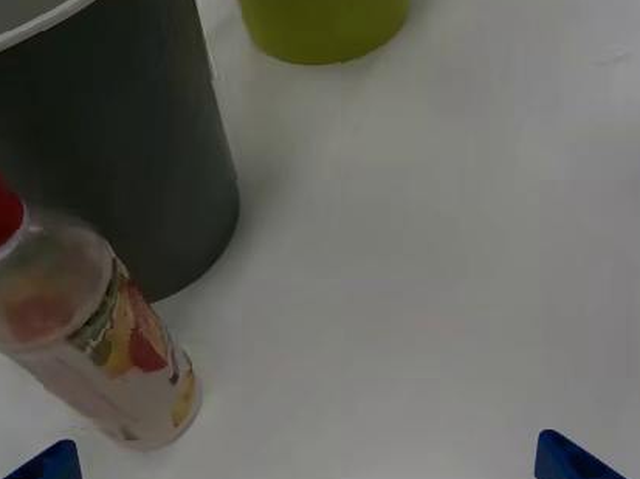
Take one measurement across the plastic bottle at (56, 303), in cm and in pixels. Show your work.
True size ≈ 6.5 cm
Edge pixels: (14, 359), (105, 241)
Size in the image = √((105 - 14)² + (359 - 241)²) = 149 px
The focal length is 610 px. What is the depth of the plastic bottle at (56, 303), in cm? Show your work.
Distance from the camera = focal length × true size / size in the image = 610 × 6.5 / 149 = 26.6 cm
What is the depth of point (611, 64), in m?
0.490
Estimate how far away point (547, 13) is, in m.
0.532
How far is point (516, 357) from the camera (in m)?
0.376
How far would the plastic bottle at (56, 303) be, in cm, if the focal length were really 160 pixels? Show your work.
Distance from the camera = focal length × true size / size in the image = 160 × 6.5 / 149 = 7.0 cm
